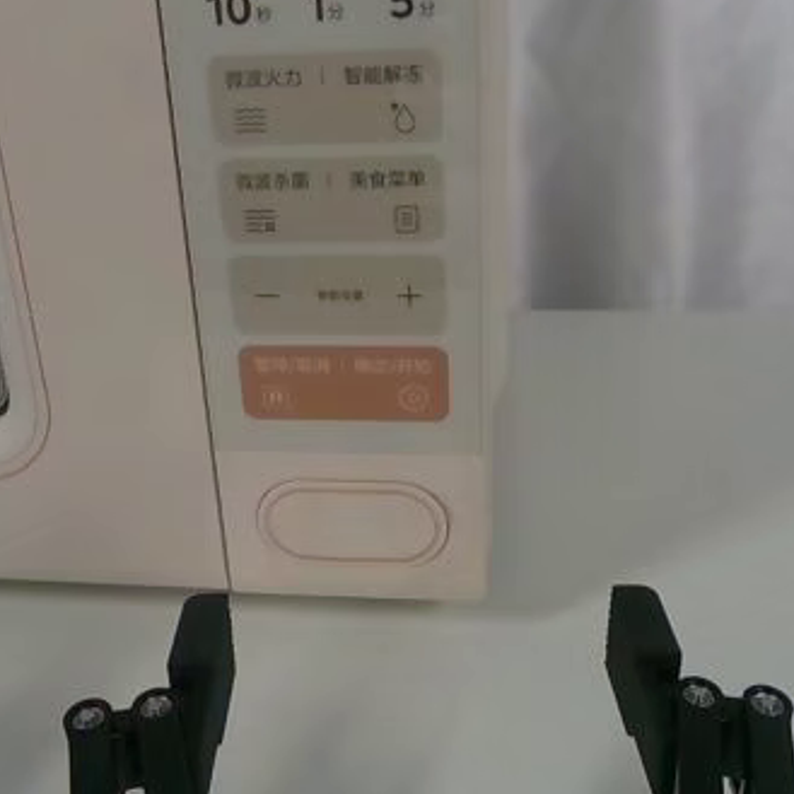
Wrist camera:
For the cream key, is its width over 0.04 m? no
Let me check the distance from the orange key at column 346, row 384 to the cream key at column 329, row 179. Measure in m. 0.059
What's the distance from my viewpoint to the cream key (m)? 0.245
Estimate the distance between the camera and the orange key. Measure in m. 0.267
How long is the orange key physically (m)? 0.059
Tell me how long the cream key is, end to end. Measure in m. 0.057
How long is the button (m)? 0.057
